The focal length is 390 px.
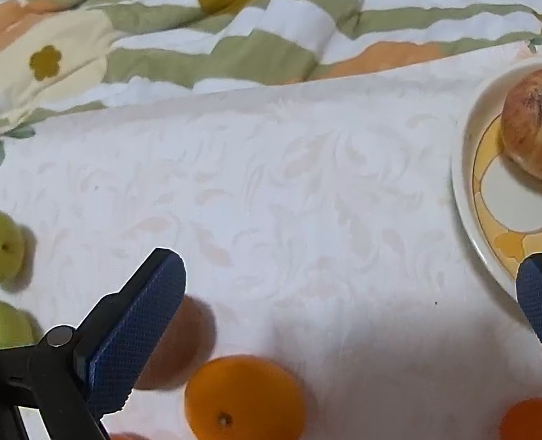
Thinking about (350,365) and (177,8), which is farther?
(177,8)

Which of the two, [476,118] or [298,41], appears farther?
[298,41]

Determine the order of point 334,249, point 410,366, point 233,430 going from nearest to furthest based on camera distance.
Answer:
point 233,430, point 410,366, point 334,249

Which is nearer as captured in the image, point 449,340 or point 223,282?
point 449,340

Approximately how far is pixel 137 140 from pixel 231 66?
0.707 ft

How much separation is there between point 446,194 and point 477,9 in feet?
1.470

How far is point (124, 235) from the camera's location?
0.255 m

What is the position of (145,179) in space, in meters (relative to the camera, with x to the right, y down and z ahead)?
(-0.089, -0.025, 0.267)

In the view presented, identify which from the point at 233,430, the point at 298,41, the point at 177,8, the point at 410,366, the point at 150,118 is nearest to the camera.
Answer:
the point at 233,430

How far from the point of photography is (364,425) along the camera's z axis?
0.191 metres

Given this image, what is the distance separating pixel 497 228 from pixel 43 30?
757 mm

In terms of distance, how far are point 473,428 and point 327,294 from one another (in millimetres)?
117

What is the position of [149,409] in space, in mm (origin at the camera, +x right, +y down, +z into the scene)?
(-78, 117, 212)

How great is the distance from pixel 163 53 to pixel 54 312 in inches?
17.68

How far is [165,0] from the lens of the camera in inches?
23.00

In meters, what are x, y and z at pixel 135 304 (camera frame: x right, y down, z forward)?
(-0.034, 0.022, 0.091)

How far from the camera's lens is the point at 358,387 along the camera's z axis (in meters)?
0.199

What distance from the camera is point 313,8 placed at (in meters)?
0.470

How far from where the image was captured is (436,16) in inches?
19.81

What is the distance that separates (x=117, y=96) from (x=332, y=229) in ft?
1.450

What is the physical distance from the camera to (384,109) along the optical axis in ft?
0.843

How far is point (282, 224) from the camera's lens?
0.786ft

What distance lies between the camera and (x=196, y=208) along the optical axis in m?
0.253
